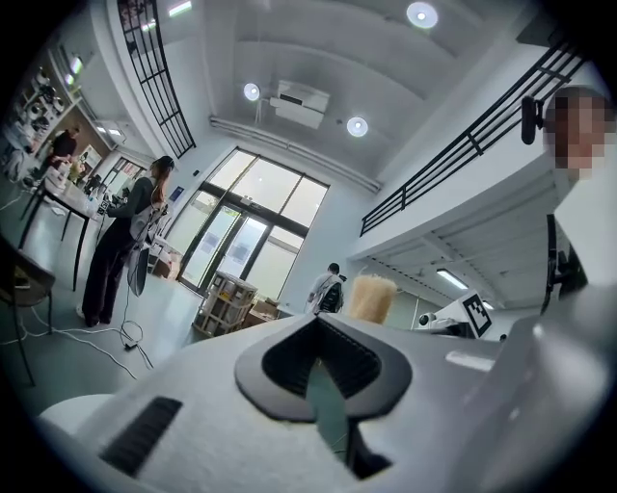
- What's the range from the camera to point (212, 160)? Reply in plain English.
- Close to 11.7 ft.
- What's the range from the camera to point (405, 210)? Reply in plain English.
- Close to 6.9 ft.
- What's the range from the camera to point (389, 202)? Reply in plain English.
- Close to 9.8 ft.
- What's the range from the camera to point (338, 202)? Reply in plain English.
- Close to 13.7 ft.
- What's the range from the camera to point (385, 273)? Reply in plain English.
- Close to 12.4 ft.
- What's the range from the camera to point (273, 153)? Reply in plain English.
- Close to 13.6 ft.
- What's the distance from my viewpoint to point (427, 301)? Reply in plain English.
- Roughly 13.0 ft from the viewpoint.
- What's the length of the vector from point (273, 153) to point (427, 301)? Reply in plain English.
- approx 23.1 ft
